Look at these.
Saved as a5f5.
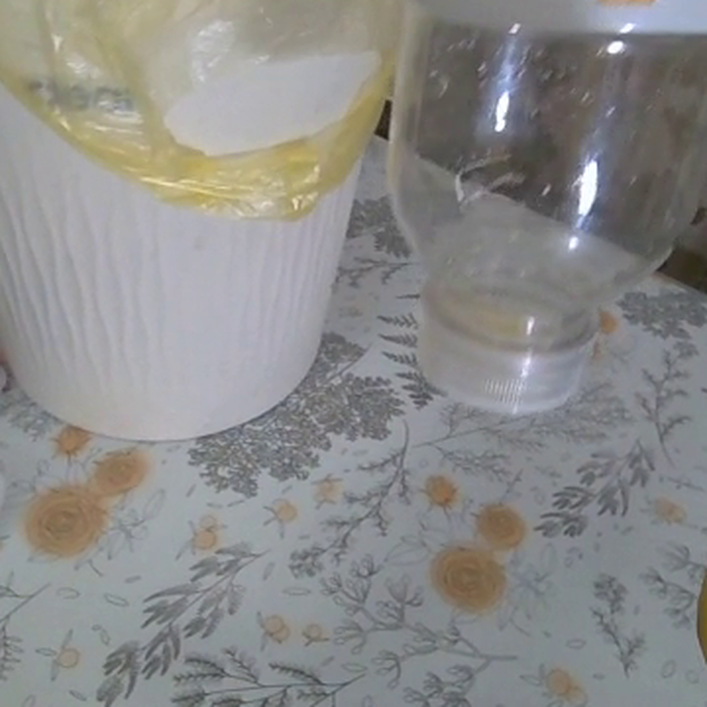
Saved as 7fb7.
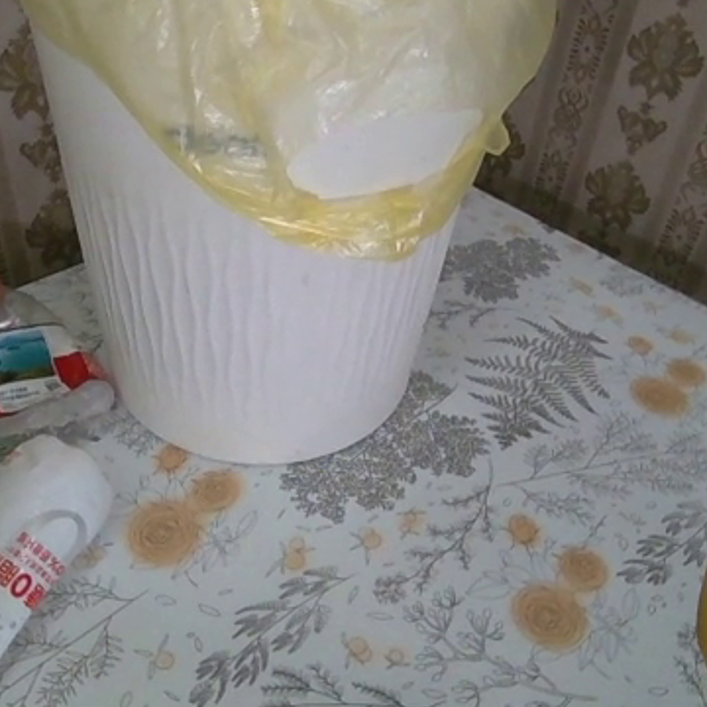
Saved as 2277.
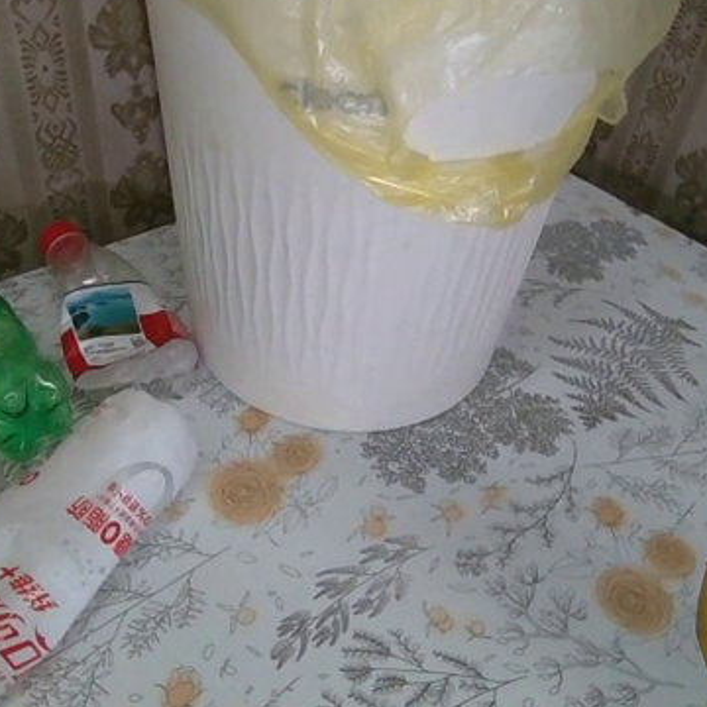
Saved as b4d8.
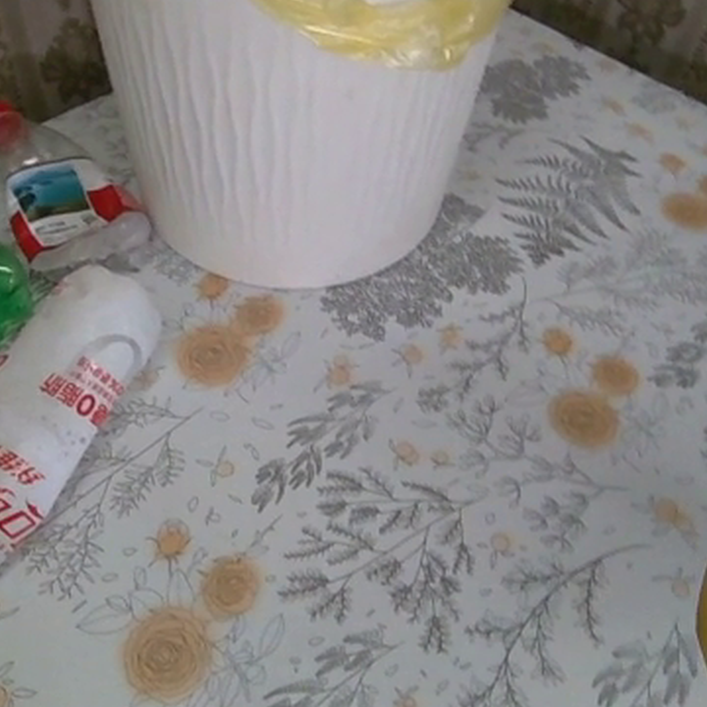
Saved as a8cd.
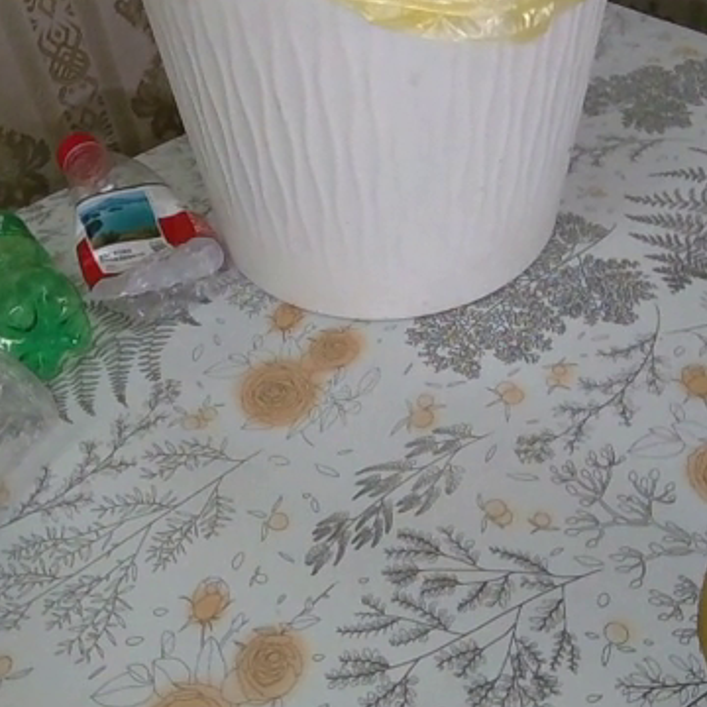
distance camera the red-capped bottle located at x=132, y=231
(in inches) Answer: 18.3 inches.
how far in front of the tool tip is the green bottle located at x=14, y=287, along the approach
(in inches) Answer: 12.1 inches.
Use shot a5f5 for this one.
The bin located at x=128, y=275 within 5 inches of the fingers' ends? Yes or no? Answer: No.
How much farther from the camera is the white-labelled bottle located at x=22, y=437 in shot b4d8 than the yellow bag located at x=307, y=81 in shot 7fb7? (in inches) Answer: 3.4 inches.
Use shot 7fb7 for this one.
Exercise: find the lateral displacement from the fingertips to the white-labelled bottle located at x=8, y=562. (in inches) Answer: 5.7 inches to the left.
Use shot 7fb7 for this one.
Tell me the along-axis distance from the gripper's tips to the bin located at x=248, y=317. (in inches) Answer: 11.4 inches.
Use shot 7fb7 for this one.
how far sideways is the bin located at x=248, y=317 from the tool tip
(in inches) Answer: 1.0 inches to the left.
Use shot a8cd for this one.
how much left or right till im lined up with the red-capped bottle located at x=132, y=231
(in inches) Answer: 4.0 inches to the left.
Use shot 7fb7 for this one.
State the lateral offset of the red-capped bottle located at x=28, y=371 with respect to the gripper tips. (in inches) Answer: 6.8 inches to the left.
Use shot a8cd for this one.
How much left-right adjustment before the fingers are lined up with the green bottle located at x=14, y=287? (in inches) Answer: 6.0 inches to the left.
